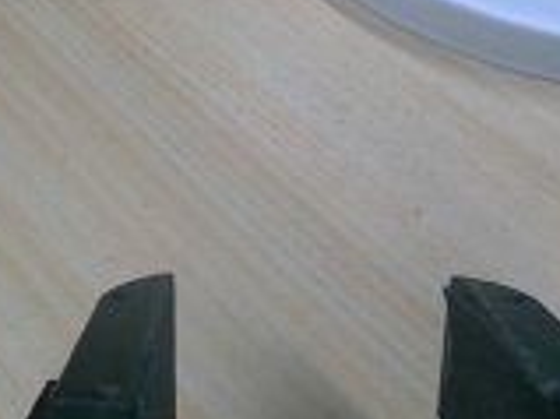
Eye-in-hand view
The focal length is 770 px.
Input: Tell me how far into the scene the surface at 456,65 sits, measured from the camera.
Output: Roughly 16.3 cm.
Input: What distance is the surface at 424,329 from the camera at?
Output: Roughly 13.7 cm.
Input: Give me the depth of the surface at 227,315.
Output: Roughly 14.1 cm.
